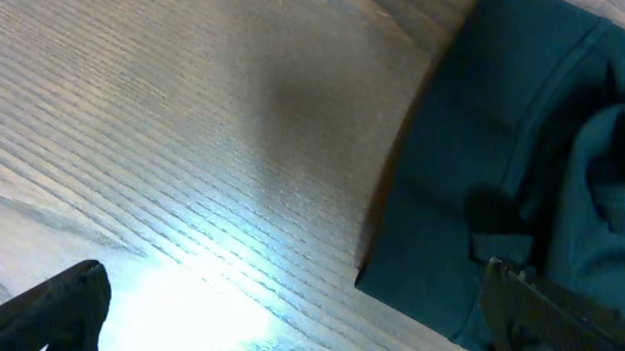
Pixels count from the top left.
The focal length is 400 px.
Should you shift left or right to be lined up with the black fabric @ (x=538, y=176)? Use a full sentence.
The lateral correction needed for the black fabric @ (x=538, y=176) is to the right.
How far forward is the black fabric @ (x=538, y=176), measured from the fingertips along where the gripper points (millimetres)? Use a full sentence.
In the gripper's forward direction, the gap from the tips to the black fabric @ (x=538, y=176) measures 114 millimetres.
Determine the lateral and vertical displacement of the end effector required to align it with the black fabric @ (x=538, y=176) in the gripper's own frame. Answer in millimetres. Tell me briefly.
Go 133 millimetres right and 41 millimetres down.
